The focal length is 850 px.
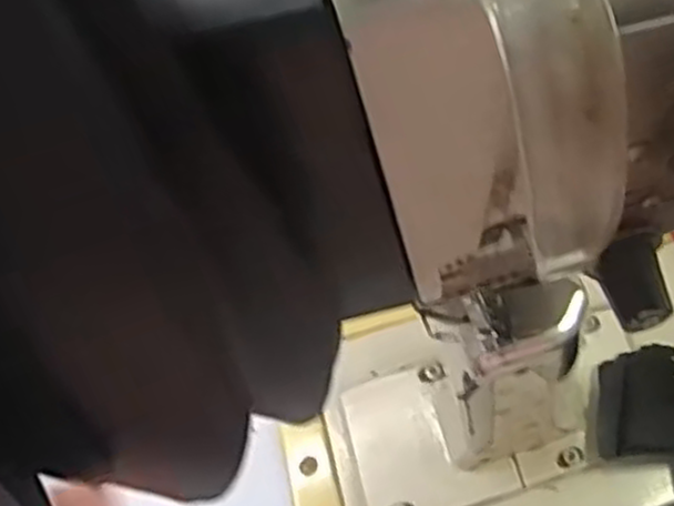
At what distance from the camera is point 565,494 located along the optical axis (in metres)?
0.529

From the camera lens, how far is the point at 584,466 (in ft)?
1.720

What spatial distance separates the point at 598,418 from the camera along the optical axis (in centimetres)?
52.4

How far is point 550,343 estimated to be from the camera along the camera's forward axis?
406 mm

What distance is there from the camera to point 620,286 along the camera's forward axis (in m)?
0.256

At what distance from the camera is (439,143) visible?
0.642 feet

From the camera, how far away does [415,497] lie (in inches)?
21.27

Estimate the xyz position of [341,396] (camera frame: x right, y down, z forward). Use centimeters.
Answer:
(0.7, 9.7, 58.7)

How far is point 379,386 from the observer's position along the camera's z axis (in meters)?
0.580

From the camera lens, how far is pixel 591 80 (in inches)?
6.24
